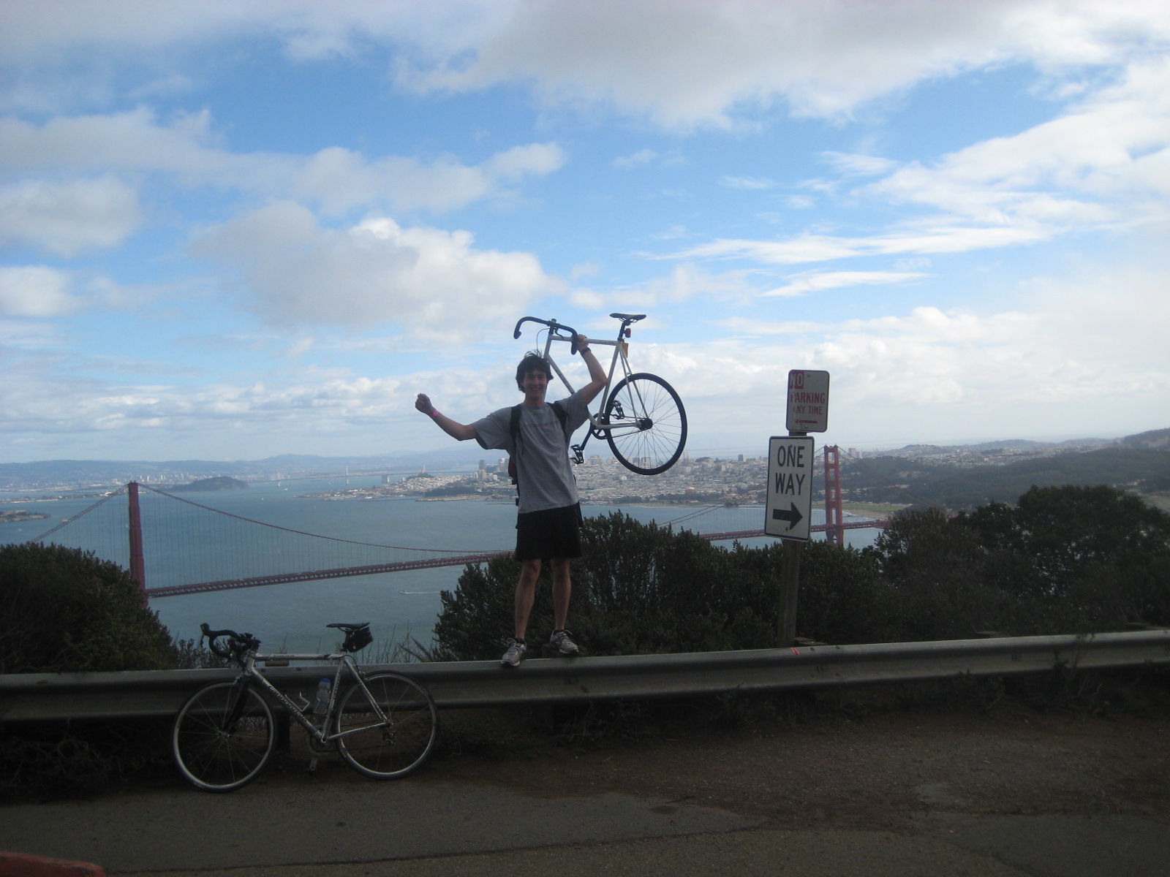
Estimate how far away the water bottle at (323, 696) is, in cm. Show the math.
Endpoints: (326, 678), (319, 714)
Physical size ≈ 20.1 cm
Size in pixels = √((326 − 319)² + (714 − 678)²) = 37 px
Focal length ≈ 820 px
Depth = focal length × physical size ÷ size in pixels = 820 × 20.1 ÷ 37 = 445.5 cm
